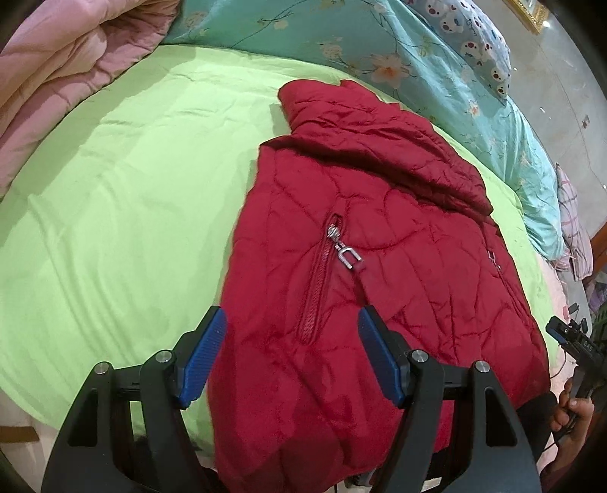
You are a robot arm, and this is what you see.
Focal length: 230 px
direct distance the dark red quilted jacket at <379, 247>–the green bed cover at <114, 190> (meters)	0.27
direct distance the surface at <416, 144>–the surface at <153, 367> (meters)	0.38
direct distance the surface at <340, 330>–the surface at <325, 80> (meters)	0.52
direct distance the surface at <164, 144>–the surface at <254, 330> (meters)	0.24
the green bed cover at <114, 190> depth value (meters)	0.18
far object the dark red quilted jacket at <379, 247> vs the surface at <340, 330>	dark red quilted jacket at <379, 247>
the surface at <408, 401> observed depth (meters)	0.06
